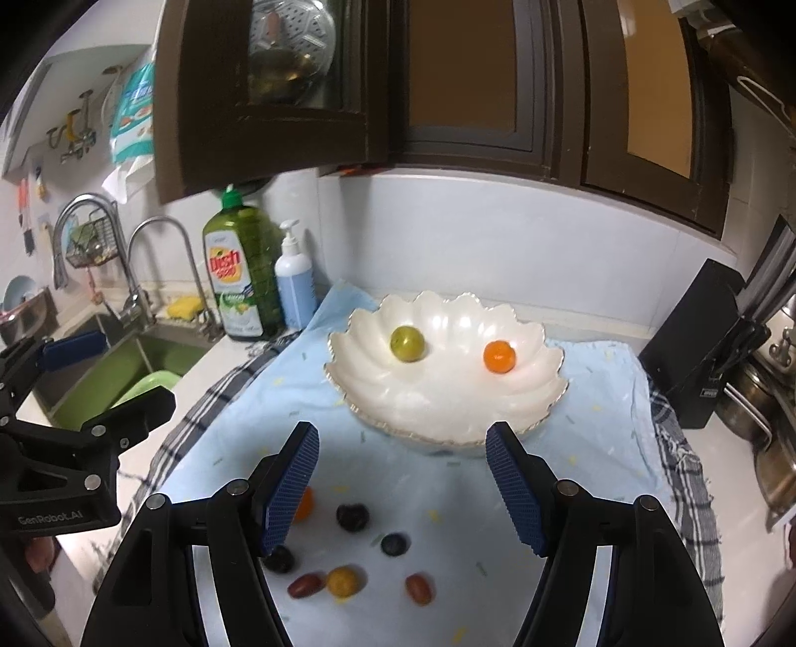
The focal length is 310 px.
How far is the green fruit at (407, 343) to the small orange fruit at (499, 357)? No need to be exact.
roughly 12 cm

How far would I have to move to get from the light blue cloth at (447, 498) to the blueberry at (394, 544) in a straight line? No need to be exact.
Approximately 7 cm.

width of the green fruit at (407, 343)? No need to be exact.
Looks like 5 cm.

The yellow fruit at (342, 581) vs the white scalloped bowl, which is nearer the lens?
The yellow fruit is in front.

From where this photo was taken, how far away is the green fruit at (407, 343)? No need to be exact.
Looks like 40 cm.

